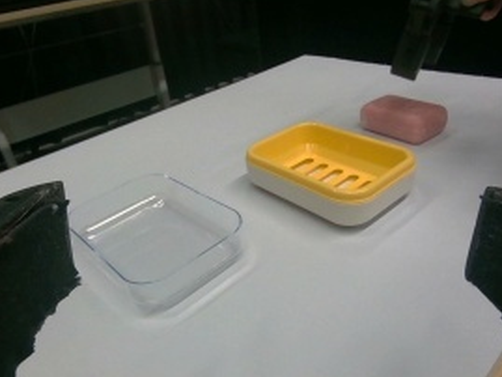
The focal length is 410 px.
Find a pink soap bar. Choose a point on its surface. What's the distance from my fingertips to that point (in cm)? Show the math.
Where the fingertips would meet: pixel (266, 211), depth ≈ 11.4 cm
Pink soap bar: pixel (404, 118), depth ≈ 41.3 cm
Ahead = object depth - fingertip depth = 41.3 - 11.4 = 29.9 cm
Right of the fingertips ≈ 16.7 cm
Down from the fingertips ≈ -7.6 cm
Total distance = √(ahead² + right² + down²) = √(29.9² + 16.7² + (-7.6)²) = 35.1 cm
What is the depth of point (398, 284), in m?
0.258
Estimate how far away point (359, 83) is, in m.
0.610
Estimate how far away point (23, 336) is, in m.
0.072
